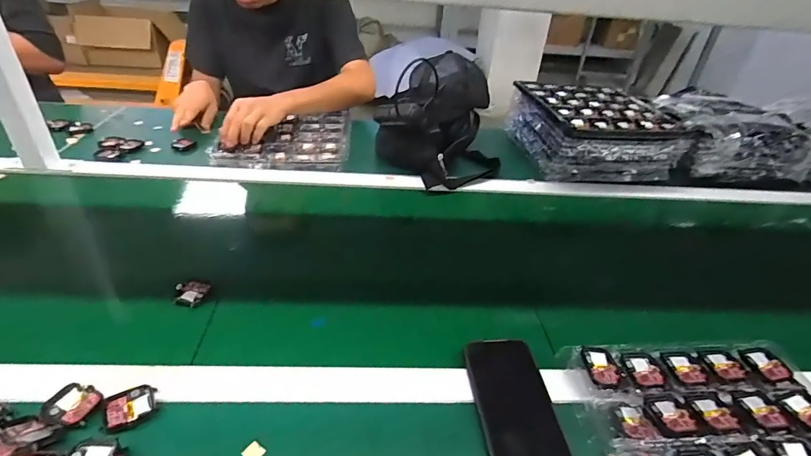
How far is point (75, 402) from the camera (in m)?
0.407
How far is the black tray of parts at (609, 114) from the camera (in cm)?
91.6
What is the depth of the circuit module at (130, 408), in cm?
41.4
